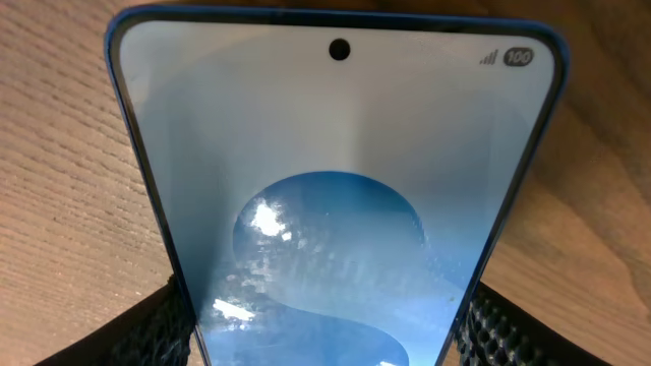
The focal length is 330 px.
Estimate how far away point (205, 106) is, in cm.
6.5
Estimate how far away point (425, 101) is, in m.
0.064
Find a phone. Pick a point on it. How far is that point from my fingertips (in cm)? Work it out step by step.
Where the fingertips would meet: at (324, 300), depth: about 9.5 cm
Phone: at (338, 127), depth: about 6.7 cm
Forward = object depth - fingertip depth = 6.7 - 9.5 = -2.8 cm
Right of the fingertips: about 0.3 cm
Down from the fingertips: about -4.5 cm
Total distance = sqrt(forward^2 + right^2 + down^2) = sqrt((-2.8)^2 + 0.3^2 + (-4.5)^2) = 5.3 cm
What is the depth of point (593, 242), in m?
0.102
